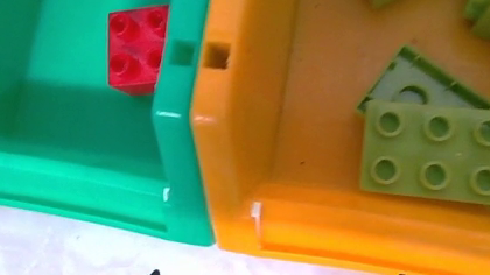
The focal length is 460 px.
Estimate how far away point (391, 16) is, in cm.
18.7
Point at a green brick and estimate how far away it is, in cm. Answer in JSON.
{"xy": [484, 156], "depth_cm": 15.0}
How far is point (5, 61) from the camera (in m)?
0.208
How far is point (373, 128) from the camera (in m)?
0.157
